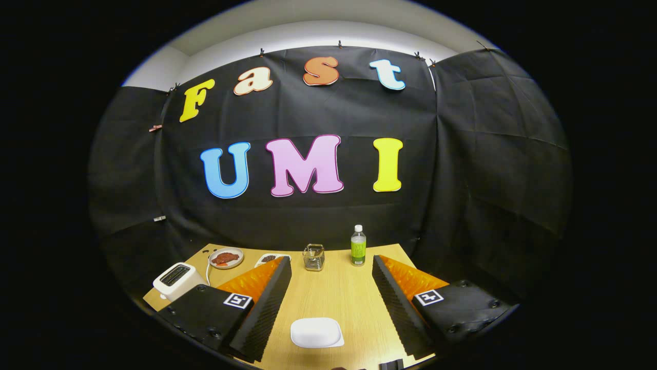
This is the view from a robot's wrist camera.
Answer this for the image: the point at column 215, row 98 closer to the camera than the wooden table at pixel column 333, row 287? Write 1 for yes and 0 for no. If it isn't there, say 'n/a'.
0
How far away from the viewer does the point at column 388, row 237 sit?
Roughly 92.2 centimeters
Give a pixel on a green bottle, and its distance along the optical axis in centimetres. If it isn't there, say 'n/a'.
column 358, row 245, 62.0 centimeters
What is the distance between the camera and the point at column 298, row 188?
Roughly 81.5 centimeters
